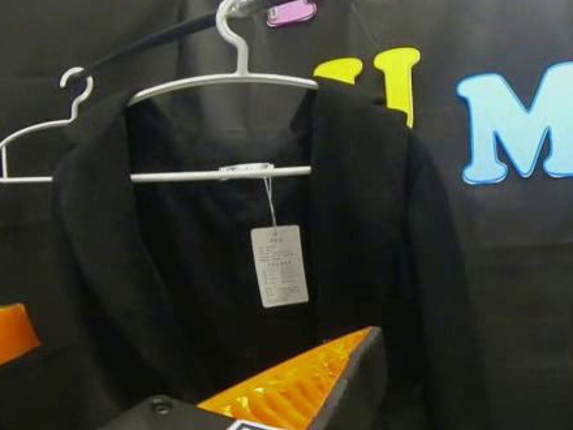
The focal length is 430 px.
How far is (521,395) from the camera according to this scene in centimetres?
87.3

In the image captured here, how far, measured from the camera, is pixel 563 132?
0.768m

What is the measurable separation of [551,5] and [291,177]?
875 mm

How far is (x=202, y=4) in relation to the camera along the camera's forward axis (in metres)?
1.267

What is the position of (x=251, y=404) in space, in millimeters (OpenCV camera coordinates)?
(-16, 59, 108)

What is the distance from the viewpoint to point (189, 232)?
410 mm

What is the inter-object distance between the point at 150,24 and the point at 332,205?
4.224 ft

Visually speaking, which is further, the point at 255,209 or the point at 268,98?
the point at 268,98

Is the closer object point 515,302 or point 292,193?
point 292,193

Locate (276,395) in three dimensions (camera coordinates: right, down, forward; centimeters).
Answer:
(-0.9, 5.8, 11.3)

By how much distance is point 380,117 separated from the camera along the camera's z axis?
1.228ft

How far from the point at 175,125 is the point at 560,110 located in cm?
83.1

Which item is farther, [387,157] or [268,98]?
[268,98]

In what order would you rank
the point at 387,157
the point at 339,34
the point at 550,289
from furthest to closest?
the point at 339,34 > the point at 550,289 > the point at 387,157

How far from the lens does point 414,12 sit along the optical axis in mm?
941

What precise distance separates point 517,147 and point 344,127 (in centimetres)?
66.4

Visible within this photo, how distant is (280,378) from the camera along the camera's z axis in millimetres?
123

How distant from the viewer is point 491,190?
0.876 m

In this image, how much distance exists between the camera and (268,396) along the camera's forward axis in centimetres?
11.2

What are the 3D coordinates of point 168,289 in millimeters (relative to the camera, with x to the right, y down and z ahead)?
(-126, 84, 406)

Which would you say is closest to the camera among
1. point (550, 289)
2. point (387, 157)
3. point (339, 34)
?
point (387, 157)

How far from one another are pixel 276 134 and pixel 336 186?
0.309 feet

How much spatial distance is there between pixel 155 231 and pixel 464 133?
0.781m
